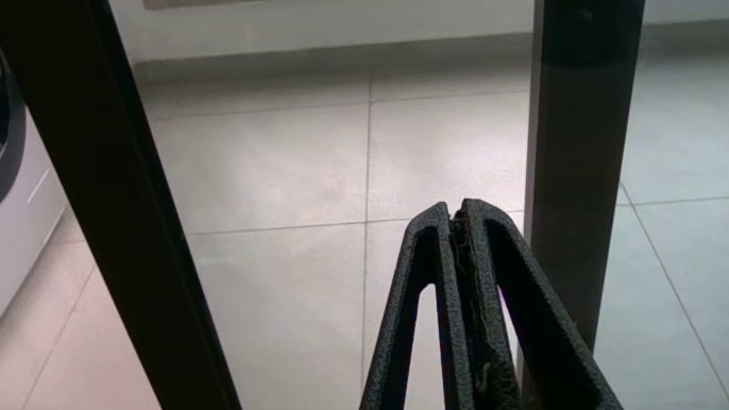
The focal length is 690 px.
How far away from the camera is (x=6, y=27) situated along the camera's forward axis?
54.5 centimetres

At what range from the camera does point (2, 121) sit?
1.467 m

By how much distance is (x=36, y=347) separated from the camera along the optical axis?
139.3 cm

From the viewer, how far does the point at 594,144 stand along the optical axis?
2.114 feet

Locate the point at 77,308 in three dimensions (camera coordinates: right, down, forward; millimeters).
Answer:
(-611, 223, 1475)

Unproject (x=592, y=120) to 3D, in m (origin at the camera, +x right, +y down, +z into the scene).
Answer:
(0.213, -0.078, 0.630)

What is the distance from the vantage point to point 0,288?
145.0 cm

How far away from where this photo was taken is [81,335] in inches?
55.51

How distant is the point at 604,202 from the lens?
27.11 inches

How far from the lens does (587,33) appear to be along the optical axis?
1.924 feet

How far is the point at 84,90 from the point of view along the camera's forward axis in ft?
1.890
